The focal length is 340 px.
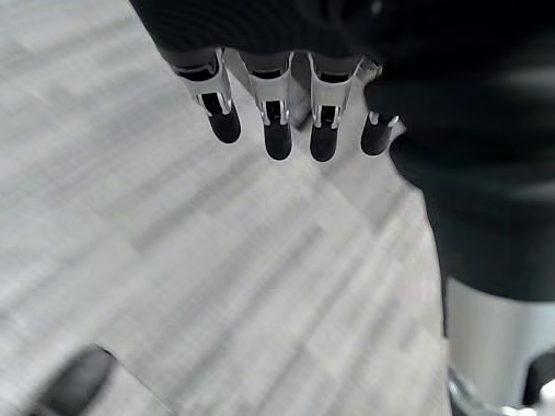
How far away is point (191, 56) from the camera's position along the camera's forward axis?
99 millimetres

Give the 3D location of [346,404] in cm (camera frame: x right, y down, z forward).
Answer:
(12.6, 35.8, 61.0)

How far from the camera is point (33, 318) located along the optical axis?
0.508 meters

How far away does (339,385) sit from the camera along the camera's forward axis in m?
0.619

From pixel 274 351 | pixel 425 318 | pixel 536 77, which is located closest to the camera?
pixel 536 77

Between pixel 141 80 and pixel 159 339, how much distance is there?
50.0 centimetres

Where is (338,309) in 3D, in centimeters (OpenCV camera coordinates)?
(12.5, 20.5, 67.8)

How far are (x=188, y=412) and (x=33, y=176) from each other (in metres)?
0.442

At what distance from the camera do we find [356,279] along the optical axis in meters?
0.721

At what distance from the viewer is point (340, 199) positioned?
791 millimetres

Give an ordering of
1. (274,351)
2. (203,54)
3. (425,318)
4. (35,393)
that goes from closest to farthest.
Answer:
(203,54)
(35,393)
(274,351)
(425,318)

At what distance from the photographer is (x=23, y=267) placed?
52.9 cm

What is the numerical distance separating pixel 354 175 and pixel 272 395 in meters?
0.516

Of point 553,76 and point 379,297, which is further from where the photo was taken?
point 379,297

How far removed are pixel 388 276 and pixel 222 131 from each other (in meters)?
0.678

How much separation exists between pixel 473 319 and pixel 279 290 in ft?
1.986

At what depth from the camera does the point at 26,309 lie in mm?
510

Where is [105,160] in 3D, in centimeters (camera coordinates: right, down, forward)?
(-29.9, -8.3, 63.3)

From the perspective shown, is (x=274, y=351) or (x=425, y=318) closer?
(x=274, y=351)

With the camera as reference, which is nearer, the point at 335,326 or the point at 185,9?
the point at 185,9

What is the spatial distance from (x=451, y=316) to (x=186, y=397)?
0.562 meters

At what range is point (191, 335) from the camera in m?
0.568

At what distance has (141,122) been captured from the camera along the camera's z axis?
26.98 inches
